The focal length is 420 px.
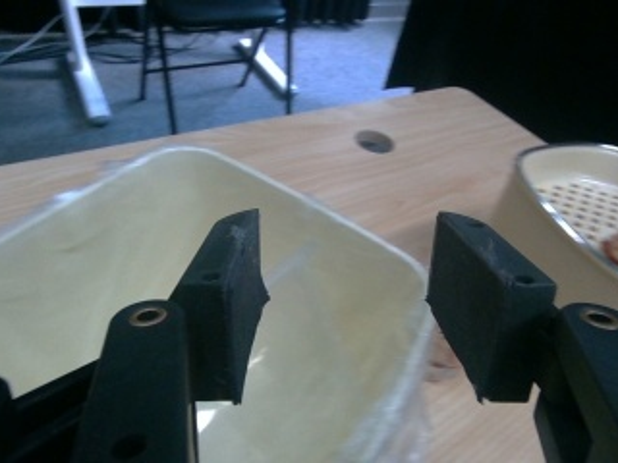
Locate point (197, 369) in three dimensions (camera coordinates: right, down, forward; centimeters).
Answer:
(-2.0, 2.5, 7.7)

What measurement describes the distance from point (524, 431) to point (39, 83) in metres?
1.829

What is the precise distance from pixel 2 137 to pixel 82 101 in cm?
30.1

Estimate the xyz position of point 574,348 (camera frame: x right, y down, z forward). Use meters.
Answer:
(0.041, 0.018, 0.064)

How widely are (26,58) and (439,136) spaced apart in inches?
68.75

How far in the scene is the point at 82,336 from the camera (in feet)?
0.716

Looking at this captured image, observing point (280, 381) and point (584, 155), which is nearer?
point (280, 381)

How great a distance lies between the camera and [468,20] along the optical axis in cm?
137.2

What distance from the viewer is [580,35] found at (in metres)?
1.206

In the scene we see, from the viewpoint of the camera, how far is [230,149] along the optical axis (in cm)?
46.3

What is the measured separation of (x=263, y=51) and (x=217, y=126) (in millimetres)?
610

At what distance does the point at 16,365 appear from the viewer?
0.618 feet

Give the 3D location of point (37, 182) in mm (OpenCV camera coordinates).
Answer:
(-249, -45, 383)

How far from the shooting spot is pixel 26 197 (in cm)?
36.7

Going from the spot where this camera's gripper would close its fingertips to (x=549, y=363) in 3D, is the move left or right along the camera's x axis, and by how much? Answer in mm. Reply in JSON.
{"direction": "right", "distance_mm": 33}

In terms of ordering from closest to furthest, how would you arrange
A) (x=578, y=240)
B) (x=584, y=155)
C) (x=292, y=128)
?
(x=578, y=240) → (x=584, y=155) → (x=292, y=128)

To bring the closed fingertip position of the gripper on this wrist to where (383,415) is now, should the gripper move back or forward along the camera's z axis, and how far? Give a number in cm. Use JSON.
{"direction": "forward", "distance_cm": 2.3}

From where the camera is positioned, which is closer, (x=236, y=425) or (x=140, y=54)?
(x=236, y=425)

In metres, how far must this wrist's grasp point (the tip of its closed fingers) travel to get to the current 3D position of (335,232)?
0.091

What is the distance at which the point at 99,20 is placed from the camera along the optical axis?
1.780 metres

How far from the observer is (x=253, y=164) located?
450 mm

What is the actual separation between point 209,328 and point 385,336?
134 mm

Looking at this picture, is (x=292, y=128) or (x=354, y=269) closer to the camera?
(x=354, y=269)

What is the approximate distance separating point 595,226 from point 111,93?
1.666 metres

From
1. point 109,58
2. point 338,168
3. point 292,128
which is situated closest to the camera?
point 338,168

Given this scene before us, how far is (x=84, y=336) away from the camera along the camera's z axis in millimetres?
219

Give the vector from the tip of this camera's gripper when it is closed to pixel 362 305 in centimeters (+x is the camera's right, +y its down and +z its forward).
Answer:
(1.7, 3.0, 9.8)
